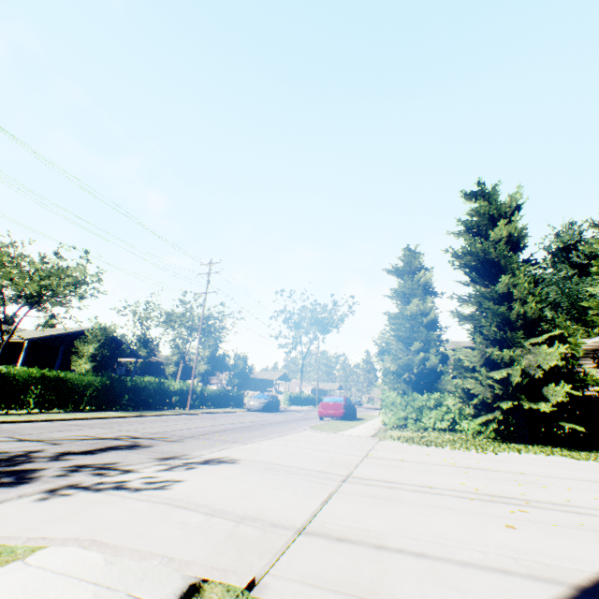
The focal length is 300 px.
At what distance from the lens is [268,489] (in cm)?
446

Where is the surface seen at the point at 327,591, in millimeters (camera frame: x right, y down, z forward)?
(204, 2157, 2209)

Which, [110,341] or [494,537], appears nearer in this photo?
[494,537]

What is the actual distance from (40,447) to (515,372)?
14463 mm

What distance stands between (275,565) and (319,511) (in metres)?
1.41

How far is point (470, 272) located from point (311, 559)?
1481 cm

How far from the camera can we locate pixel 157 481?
4.54 m

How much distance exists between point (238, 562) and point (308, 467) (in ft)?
12.2

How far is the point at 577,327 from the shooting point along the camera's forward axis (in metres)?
48.2

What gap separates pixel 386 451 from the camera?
28.3ft

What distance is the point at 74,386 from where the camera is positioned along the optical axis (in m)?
16.2

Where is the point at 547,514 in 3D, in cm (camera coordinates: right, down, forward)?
(340, 294, 409)

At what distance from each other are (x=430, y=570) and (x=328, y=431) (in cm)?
995

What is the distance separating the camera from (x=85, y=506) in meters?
3.42

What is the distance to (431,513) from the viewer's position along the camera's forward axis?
3912mm

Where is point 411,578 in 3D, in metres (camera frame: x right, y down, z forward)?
(0.91, 2.26, 2.43)

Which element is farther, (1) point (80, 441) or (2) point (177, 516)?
(1) point (80, 441)

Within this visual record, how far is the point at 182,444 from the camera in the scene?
8.08 metres

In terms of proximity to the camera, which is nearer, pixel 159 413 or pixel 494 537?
pixel 494 537

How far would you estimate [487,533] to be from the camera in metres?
3.36

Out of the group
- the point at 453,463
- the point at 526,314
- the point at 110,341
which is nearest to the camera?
the point at 453,463

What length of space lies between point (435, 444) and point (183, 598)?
35.1ft

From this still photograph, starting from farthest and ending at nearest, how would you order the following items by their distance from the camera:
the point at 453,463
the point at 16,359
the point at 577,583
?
the point at 16,359 → the point at 453,463 → the point at 577,583
